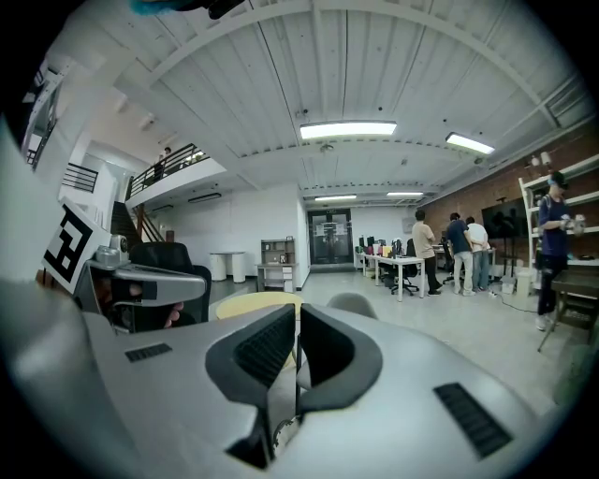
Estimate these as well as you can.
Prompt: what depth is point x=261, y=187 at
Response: About 358.0 cm.

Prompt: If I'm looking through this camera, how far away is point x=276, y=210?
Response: About 353.4 cm.

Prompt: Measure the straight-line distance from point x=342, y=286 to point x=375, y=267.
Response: About 98.2 cm.

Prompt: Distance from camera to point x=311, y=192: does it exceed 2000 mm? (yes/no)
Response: Yes.

